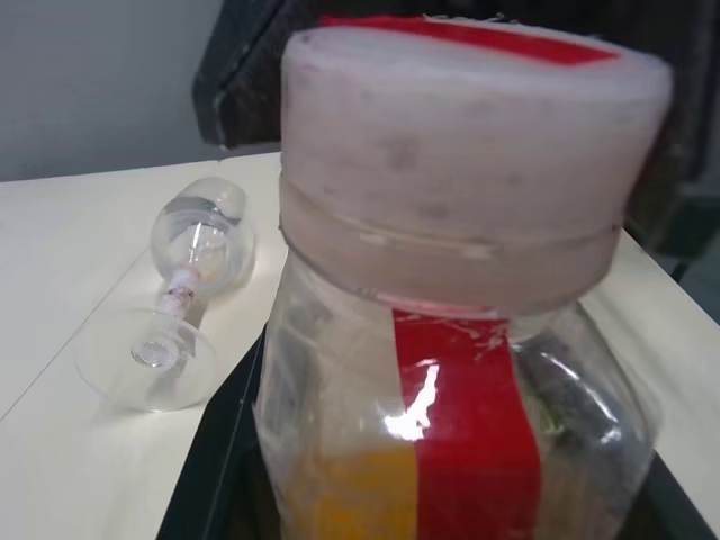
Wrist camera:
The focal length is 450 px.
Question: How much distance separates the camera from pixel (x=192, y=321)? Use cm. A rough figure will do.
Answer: Roughly 30 centimeters

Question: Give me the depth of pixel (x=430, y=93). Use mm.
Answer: Roughly 66 millimeters

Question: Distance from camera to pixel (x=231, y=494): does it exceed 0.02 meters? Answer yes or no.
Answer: Yes

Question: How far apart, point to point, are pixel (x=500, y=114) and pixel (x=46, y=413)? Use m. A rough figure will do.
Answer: Roughly 0.29 meters

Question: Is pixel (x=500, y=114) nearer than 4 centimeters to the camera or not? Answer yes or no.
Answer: No

